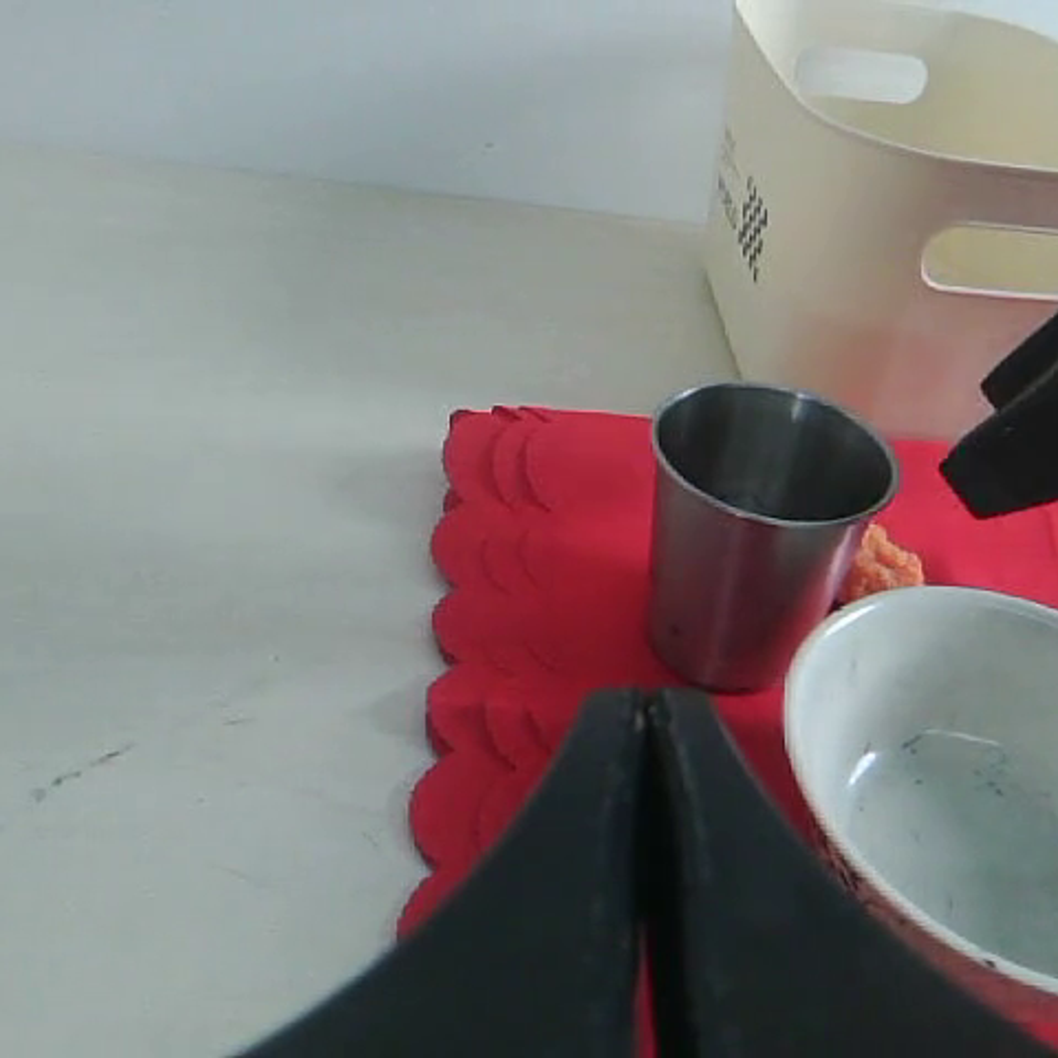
check: width of the cup at 772,479 < 10 cm? Write 1 for yes and 0 for no.
1

length the cup at 772,479 please
I need it in centimeters. Round it.
9

Camera distance of the cup at 772,479 (centimeters)? Round it.
36

